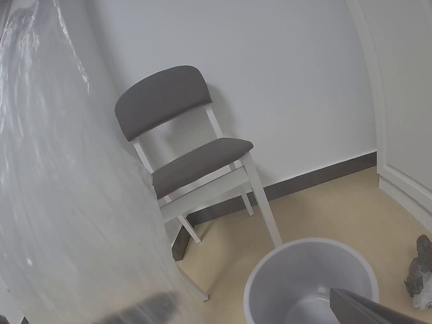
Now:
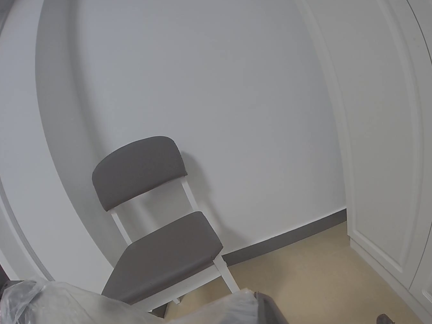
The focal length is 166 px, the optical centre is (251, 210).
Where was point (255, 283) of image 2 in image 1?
[281, 219]
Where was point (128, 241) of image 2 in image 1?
[150, 170]
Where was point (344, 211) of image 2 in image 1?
[373, 153]
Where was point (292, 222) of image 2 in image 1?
[319, 161]
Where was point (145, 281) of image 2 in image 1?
[167, 180]
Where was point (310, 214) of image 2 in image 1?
[338, 154]
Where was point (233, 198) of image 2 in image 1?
[259, 130]
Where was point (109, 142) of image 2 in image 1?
[131, 81]
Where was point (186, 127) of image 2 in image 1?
[210, 59]
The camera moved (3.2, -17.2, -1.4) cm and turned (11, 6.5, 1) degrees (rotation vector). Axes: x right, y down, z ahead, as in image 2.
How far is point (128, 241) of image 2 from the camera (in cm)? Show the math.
Match in image 1: (150, 170)
Lens distortion: too large to triangulate
Estimated depth: about 61.3 cm
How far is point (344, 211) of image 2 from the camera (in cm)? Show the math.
Match in image 1: (373, 153)
Lens distortion: too large to triangulate
Estimated depth: about 95.8 cm
